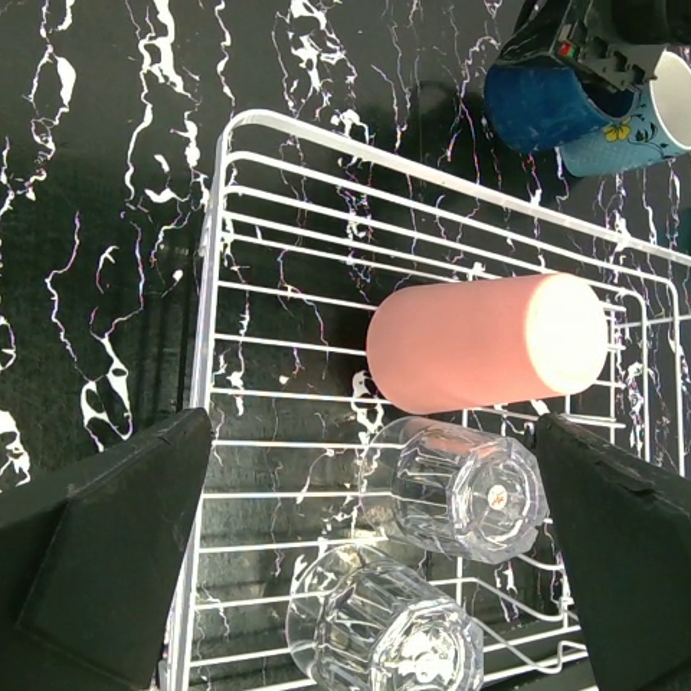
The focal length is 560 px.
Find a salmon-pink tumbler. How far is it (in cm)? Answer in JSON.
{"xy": [452, 346], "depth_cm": 30.3}
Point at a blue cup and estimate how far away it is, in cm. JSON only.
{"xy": [665, 123], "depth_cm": 48.0}
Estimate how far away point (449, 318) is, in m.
0.308
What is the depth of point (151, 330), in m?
0.320
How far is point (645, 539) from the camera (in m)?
0.088
